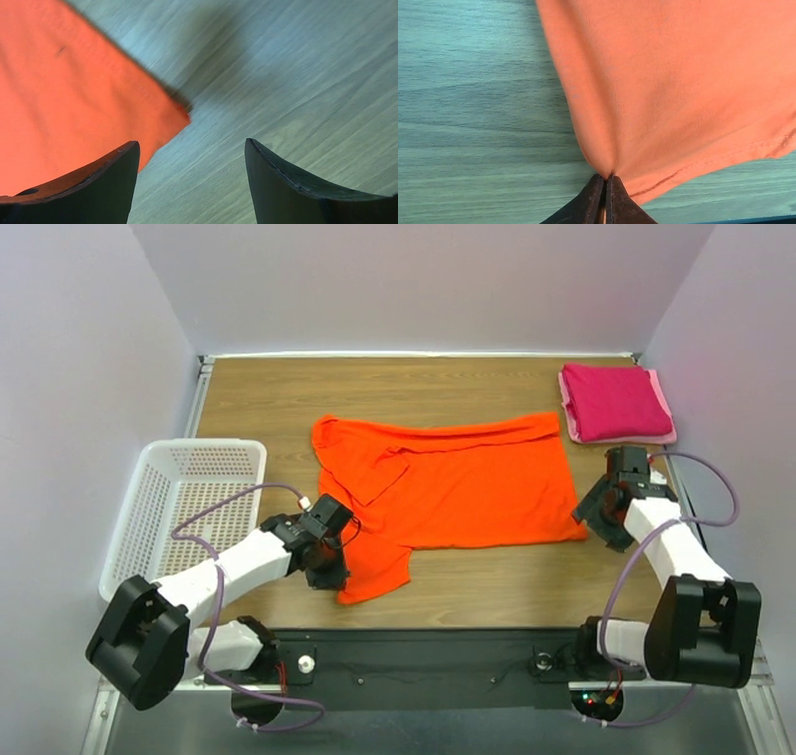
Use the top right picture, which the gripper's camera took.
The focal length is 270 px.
What is the Euclidean distance from the gripper fingertips to the orange cloth at (689, 79)? Give it in cm. -> 7.0 cm.
